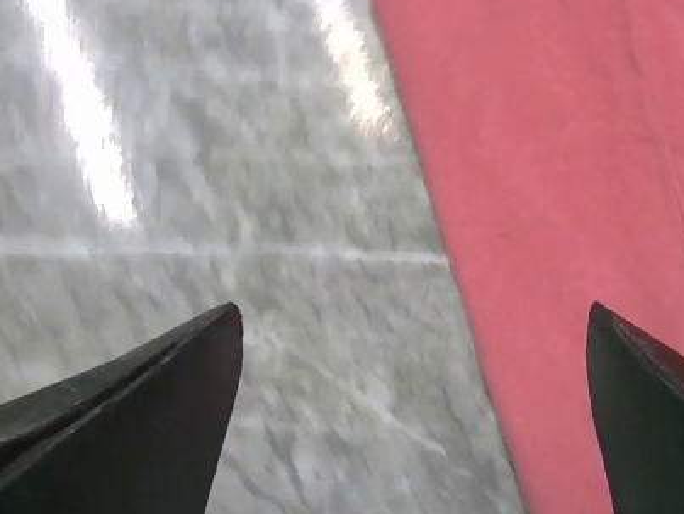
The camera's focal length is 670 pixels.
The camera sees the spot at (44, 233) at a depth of 292 millimeters.
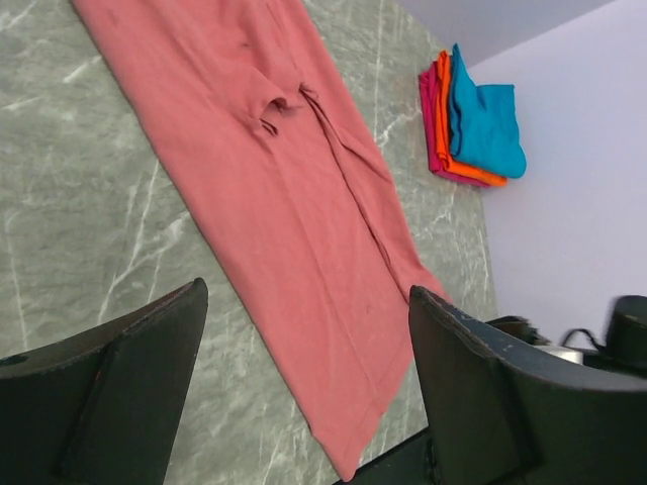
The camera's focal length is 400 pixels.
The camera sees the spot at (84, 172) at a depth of 282 millimeters.
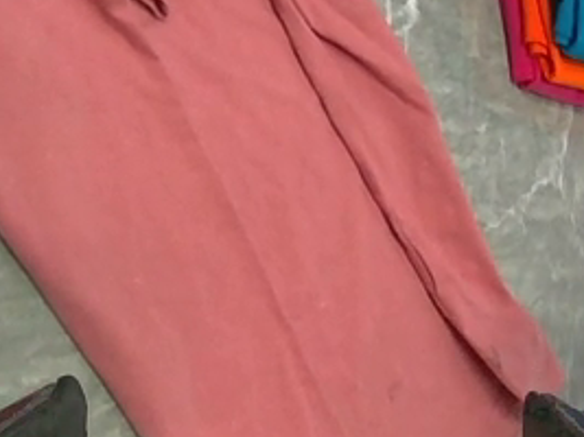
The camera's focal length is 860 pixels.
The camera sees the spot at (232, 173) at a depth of 433 millimeters.
